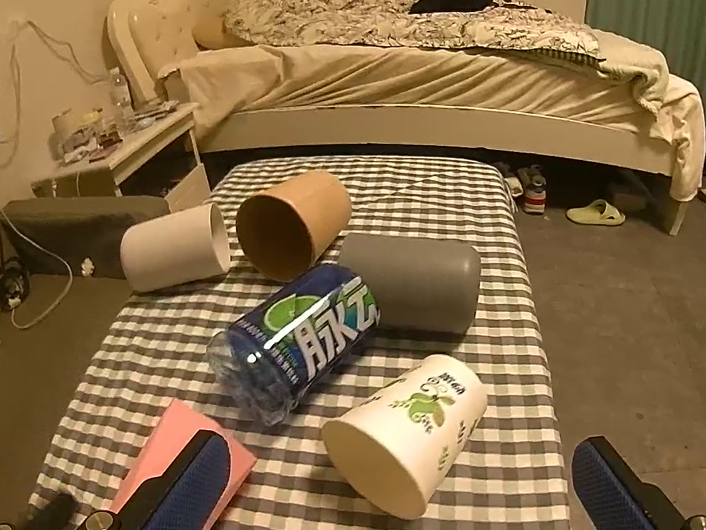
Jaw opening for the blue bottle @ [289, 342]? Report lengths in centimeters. Approx. 6.3cm.
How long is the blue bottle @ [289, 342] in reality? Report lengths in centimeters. Approx. 11.4cm.
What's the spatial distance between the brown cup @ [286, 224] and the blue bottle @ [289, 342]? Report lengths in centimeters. Approx. 18.4cm.
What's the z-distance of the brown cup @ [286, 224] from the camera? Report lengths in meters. Approx. 0.385m.
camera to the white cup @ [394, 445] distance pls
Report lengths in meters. Approx. 0.185m.
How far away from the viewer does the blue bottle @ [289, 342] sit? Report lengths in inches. Approx. 9.5in.
